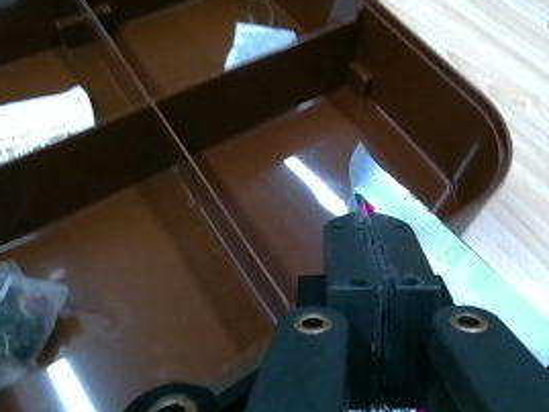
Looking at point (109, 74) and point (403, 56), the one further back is point (109, 74).
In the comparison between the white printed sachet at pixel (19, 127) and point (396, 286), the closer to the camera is point (396, 286).
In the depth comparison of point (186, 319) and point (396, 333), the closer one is point (396, 333).
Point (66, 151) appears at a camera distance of 20.7 centimeters.
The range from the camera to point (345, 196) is 24.0 centimeters.
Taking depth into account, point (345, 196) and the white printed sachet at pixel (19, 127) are 18.1 centimeters apart.
